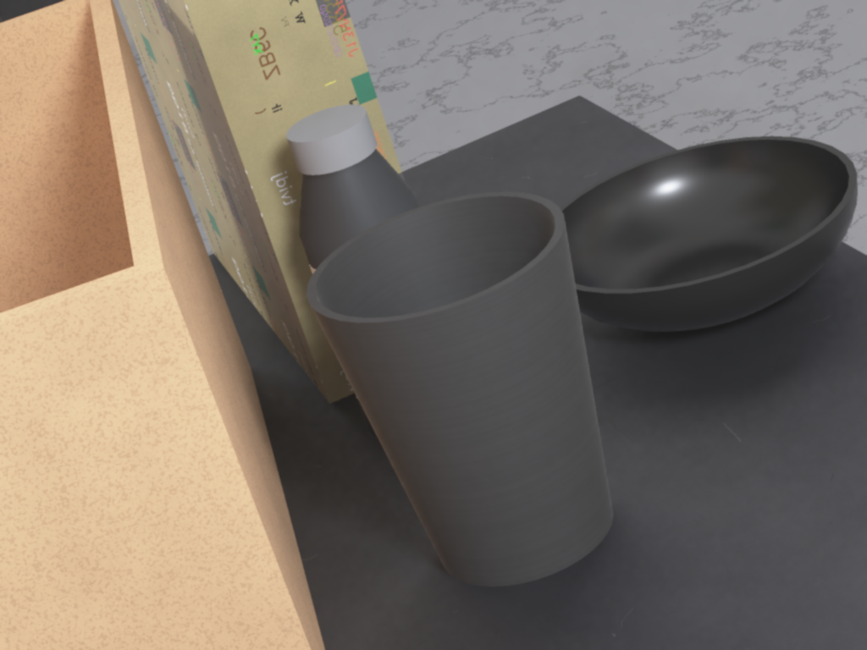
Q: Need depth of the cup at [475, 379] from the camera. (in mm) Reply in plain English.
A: Around 725 mm.
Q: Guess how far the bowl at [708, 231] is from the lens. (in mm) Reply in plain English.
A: Close to 945 mm.
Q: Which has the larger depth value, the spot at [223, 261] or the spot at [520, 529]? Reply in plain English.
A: Looks like the spot at [223, 261].
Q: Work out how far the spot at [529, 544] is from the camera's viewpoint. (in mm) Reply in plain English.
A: About 759 mm.
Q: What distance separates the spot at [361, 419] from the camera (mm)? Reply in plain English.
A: I'd estimate 905 mm.
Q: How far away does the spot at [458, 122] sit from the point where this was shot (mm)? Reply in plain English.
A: Maybe 3594 mm.
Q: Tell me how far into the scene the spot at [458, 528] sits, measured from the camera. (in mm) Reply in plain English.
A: Around 760 mm.
